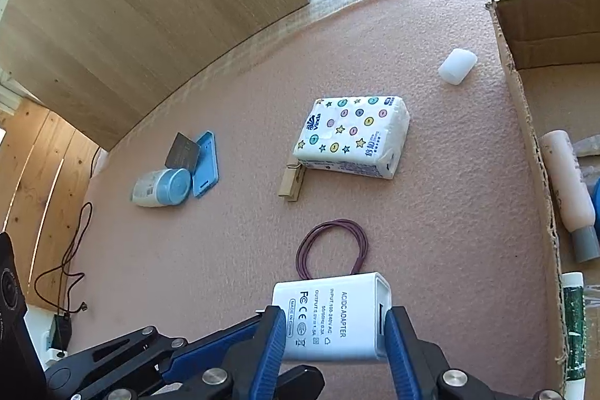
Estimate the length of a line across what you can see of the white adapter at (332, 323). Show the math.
True size ≈ 3.2 cm
Edges: (330, 277), (334, 362)
Apparent size = √((334 - 330)² + (362 - 277)²) = 85 px
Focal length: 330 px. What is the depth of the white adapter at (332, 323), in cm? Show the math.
Depth = focal length × true size / apparent size = 330 × 3.2 / 85 = 12.4 cm
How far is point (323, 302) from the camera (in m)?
0.12
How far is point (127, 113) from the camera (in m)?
0.50
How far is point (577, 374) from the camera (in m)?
0.11
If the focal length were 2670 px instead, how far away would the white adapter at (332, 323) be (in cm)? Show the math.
Depth = focal length × true size / apparent size = 2670 × 3.2 / 85 = 100.5 cm
